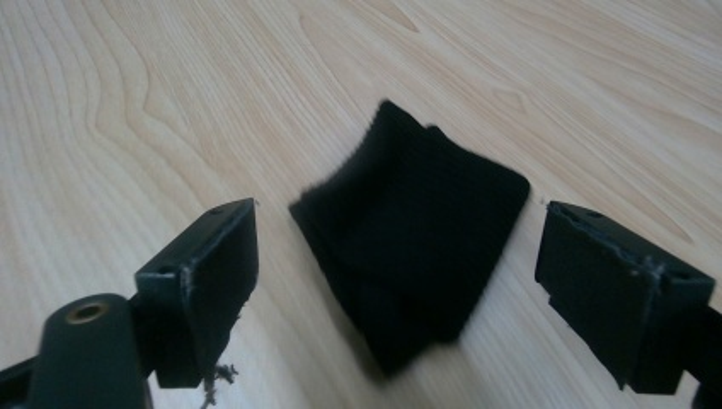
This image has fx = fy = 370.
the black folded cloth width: 8.4 cm
